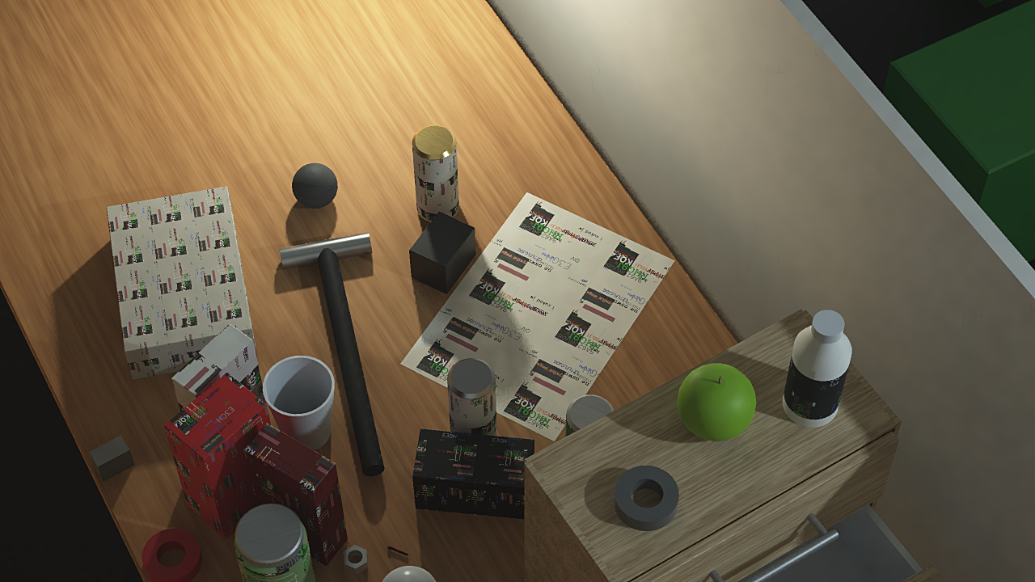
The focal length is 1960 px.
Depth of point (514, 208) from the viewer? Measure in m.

About 2.45 m

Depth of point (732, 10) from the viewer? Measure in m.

About 2.17 m

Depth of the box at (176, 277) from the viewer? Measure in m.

About 2.32 m

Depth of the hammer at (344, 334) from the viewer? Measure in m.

About 2.31 m

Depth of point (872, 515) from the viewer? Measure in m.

About 2.08 m

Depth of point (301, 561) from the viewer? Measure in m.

About 2.05 m

